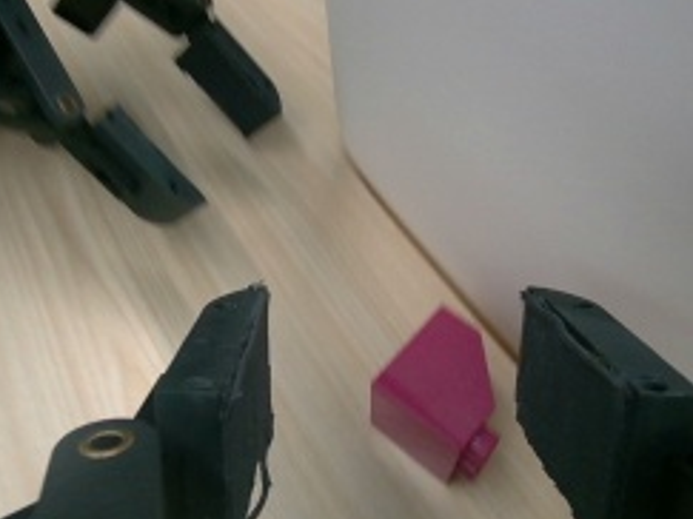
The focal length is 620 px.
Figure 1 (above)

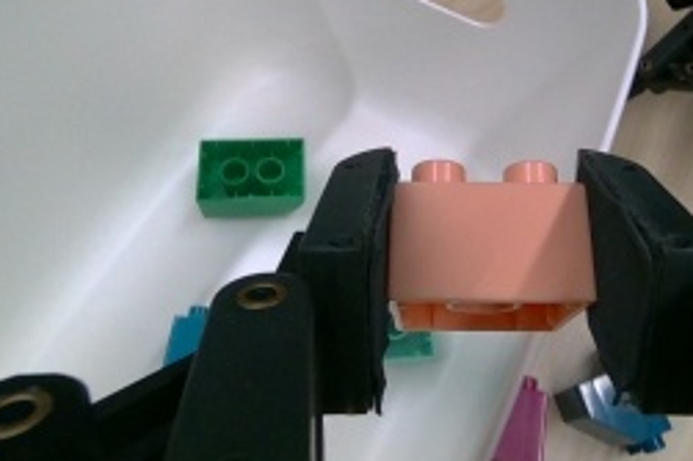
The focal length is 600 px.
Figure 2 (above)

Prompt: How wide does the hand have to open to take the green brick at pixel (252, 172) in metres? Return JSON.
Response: {"value_m": 0.046}

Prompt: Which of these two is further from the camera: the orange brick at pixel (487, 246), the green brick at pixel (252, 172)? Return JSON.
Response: {"value": "green brick"}

